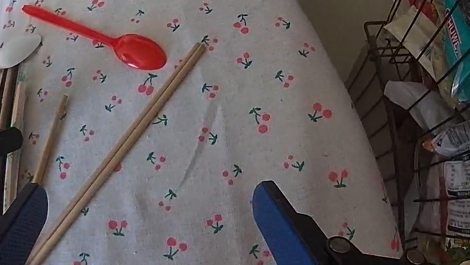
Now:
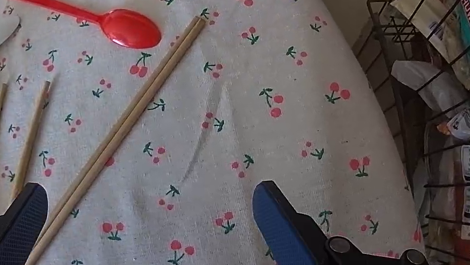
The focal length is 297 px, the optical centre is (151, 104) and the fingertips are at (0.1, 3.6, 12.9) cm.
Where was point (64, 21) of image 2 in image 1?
[81, 42]
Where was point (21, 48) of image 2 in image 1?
[42, 64]
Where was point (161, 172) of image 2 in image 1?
[161, 177]
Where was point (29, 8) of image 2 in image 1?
[49, 28]
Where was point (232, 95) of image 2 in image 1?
[226, 112]
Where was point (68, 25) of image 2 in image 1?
[85, 46]
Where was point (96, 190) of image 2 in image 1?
[104, 192]
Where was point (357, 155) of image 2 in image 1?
[336, 168]
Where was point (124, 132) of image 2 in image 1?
[131, 142]
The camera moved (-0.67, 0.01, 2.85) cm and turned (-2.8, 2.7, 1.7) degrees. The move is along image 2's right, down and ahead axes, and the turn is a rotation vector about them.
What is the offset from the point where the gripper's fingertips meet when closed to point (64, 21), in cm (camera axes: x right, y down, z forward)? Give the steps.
Match in image 1: (81, 42)
Lens distortion: small
Without the rotation = (81, 42) rotated by (2.8, -2.7, -1.7) degrees = (63, 28)
Parallax in y = 28 - 21 = 7 px, too small to triangulate
Estimated depth ≈ 23.0 cm
Right of the camera ≈ -7.1 cm
Down from the camera ≈ -6.8 cm
From the fingertips = (right, down, depth) - fingertips = (-7.1, -6.8, 23.0) - (0.1, 3.6, 12.9) = (-7.2, -10.4, 10.1) cm
Between the fingers? no
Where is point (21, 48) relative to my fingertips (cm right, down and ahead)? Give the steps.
Match in image 1: (42, 64)
Lens distortion: too large to triangulate
Estimated depth ≈ 23.5 cm
Right of the camera ≈ -11.2 cm
Down from the camera ≈ -4.8 cm
From the fingertips = (right, down, depth) - fingertips = (-11.2, -4.8, 23.5) - (0.1, 3.6, 12.9) = (-11.3, -8.4, 10.6) cm
Between the fingers? no
